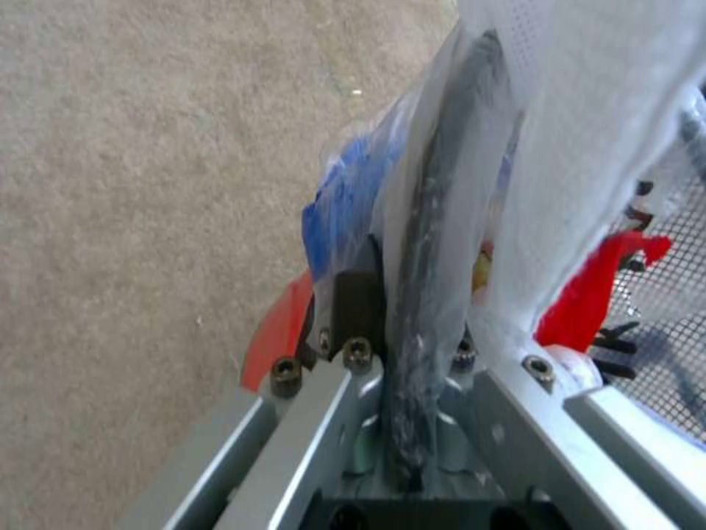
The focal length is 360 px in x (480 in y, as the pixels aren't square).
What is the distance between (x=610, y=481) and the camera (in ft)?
0.198

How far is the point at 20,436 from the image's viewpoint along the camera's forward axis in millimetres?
278

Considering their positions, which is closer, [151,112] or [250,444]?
[250,444]

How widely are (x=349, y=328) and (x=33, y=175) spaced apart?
15.72 inches

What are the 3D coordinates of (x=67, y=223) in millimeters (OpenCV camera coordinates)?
(-276, -29, 343)

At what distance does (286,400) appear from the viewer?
90 mm

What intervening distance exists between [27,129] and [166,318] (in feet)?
0.646

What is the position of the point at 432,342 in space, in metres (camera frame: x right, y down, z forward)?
(0.020, 0.015, 0.092)

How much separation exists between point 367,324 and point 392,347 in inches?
0.40

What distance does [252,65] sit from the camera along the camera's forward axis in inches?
20.75

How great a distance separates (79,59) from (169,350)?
276 mm

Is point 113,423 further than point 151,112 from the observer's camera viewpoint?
No

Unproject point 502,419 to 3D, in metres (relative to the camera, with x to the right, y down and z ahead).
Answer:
(0.033, 0.026, 0.080)

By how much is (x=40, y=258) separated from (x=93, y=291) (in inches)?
1.90

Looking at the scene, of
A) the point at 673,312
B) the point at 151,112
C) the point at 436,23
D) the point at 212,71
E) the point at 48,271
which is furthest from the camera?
the point at 436,23

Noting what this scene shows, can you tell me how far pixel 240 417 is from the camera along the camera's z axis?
0.252 ft

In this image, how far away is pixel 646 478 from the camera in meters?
0.065

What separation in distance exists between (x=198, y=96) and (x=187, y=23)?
98mm

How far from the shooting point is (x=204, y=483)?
0.210 ft

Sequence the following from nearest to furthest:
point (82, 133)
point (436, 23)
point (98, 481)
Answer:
1. point (98, 481)
2. point (82, 133)
3. point (436, 23)

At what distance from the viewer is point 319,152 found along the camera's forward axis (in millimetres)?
531

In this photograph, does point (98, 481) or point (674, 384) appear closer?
point (674, 384)

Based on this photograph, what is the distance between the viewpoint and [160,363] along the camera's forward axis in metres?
0.341
